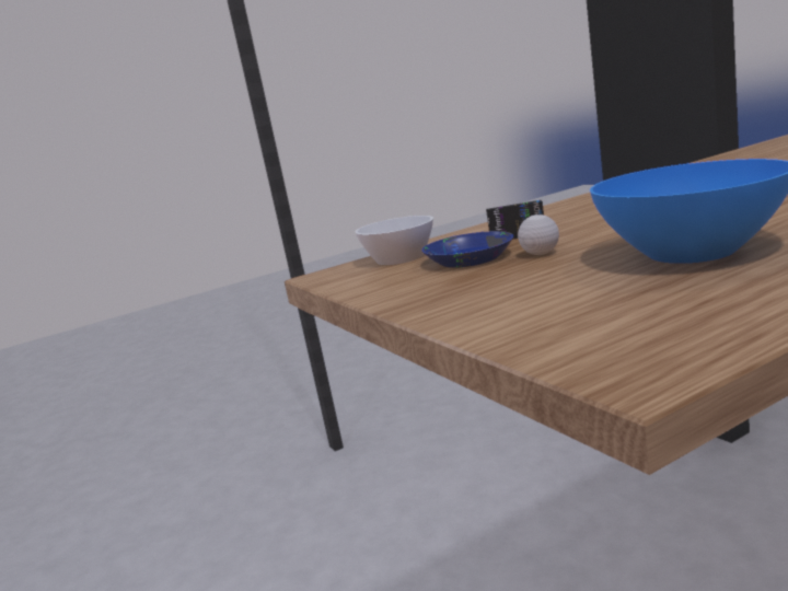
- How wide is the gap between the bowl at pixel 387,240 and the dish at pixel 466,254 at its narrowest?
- 1.2 centimeters
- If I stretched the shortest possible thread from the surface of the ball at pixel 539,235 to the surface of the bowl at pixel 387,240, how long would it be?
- 10.9 centimeters
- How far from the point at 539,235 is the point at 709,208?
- 17.4 centimeters
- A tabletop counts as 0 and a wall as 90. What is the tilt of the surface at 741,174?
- 70°
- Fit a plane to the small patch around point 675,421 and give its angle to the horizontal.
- 90°
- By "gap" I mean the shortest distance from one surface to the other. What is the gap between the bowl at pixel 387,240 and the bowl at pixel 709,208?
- 19.1 centimeters
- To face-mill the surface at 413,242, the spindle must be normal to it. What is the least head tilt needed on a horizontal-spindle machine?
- 25°
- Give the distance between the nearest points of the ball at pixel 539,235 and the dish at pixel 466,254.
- 0.8 centimeters
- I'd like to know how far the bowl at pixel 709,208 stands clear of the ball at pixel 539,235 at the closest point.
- 5.3 centimeters
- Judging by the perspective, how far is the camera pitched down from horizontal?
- 15°
